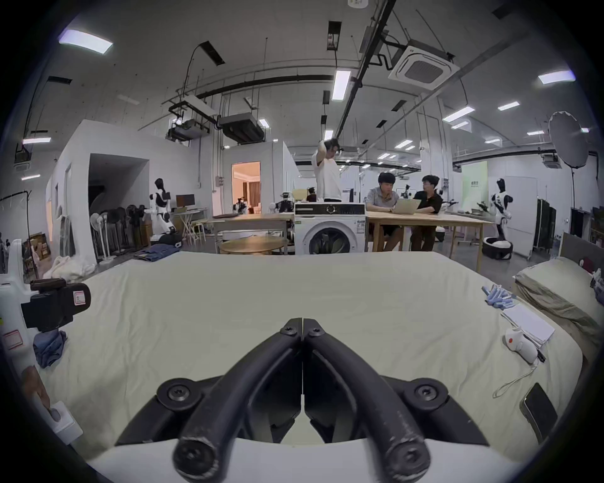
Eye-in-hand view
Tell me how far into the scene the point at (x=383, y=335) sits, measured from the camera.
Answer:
About 13.6 in
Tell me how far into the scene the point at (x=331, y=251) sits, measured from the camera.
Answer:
About 59.7 in
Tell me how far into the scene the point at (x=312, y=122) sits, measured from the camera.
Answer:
About 312.2 in
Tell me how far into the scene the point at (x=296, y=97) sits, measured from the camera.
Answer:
About 224.5 in
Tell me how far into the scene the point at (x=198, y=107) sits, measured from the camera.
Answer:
About 120.2 in
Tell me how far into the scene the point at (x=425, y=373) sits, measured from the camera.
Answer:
About 8.5 in
